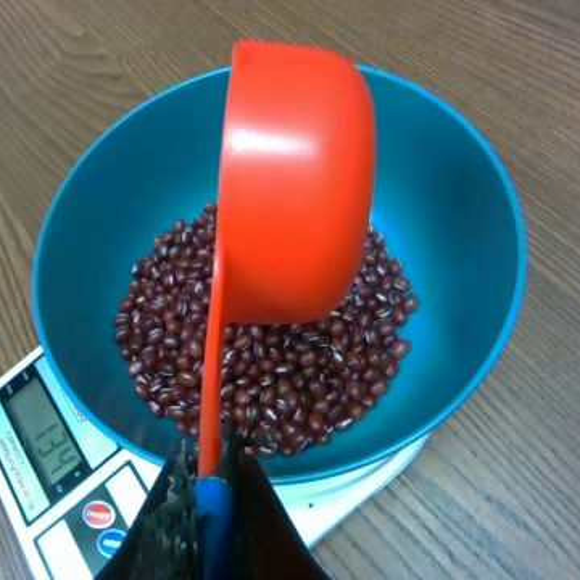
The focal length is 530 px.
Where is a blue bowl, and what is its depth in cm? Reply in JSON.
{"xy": [140, 184], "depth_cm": 23.3}
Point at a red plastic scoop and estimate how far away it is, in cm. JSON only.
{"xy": [298, 139], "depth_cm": 9.7}
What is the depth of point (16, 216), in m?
0.34
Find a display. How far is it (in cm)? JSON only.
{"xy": [47, 442], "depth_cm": 24.6}
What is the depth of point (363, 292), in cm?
22.1
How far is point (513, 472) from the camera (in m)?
0.22
